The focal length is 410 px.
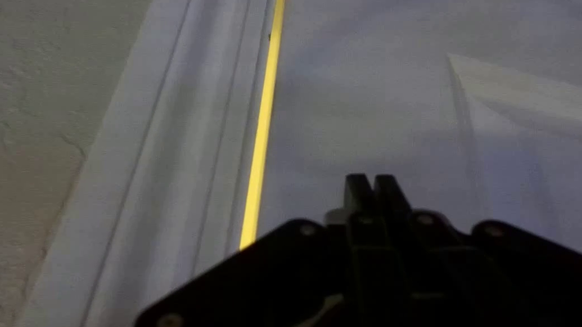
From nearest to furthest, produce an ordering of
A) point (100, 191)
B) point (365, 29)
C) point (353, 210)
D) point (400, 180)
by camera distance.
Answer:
point (353, 210)
point (100, 191)
point (400, 180)
point (365, 29)

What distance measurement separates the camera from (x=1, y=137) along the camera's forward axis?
18.9 cm

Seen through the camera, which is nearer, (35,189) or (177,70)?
(35,189)

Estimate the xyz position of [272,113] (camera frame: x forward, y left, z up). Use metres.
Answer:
(0.220, 0.010, 0.027)

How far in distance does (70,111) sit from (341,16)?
6.83 inches

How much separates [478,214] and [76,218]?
0.626ft

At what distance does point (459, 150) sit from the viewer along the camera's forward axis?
235 mm

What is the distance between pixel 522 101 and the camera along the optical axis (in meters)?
0.271

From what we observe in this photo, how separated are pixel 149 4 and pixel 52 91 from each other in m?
0.085

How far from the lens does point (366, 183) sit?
0.157m

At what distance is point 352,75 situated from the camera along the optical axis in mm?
249

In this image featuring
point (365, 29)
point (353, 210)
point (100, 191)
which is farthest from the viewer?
point (365, 29)

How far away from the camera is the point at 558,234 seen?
0.219m

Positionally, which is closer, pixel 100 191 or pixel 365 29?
pixel 100 191

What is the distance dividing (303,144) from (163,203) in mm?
77

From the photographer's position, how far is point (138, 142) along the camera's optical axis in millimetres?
190

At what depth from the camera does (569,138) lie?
0.859 feet

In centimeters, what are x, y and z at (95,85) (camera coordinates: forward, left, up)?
(21.5, 10.1, 4.0)

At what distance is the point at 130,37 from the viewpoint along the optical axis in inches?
9.39

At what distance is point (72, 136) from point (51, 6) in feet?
0.315

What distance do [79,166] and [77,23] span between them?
3.87 inches

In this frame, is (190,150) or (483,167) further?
(483,167)

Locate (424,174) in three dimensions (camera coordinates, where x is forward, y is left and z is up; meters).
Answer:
(0.221, -0.072, -0.006)
